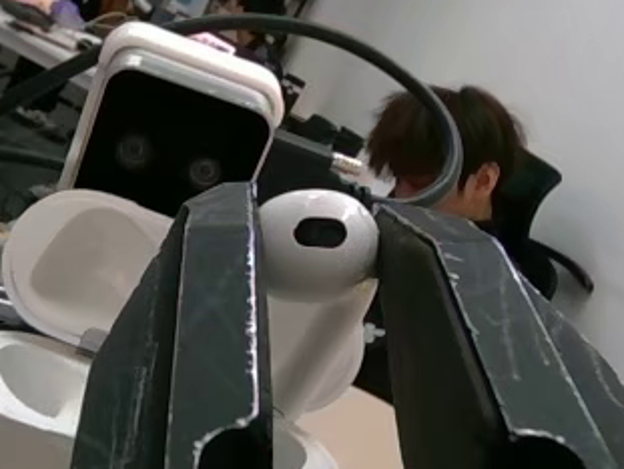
(1) Please estimate how far pixel (x=470, y=365) lies from pixel (x=255, y=75).
[A] 84 mm [B] 138 mm
Solution: [B] 138 mm
(2) Please estimate how far pixel (x=498, y=321) lies from pixel (x=299, y=451).
[A] 84 mm [B] 47 mm
Solution: [A] 84 mm
(3) Please estimate how far pixel (x=275, y=147) lies from pixel (x=307, y=315).
[A] 95 mm [B] 46 mm
Solution: [A] 95 mm
(4) Depth estimate for pixel (x=396, y=205), please.
[A] 165 mm [B] 102 mm [C] 64 mm [D] 264 mm
Solution: [B] 102 mm
(5) Estimate depth: pixel (x=498, y=321).
[A] 70 mm [B] 41 mm
Solution: [A] 70 mm
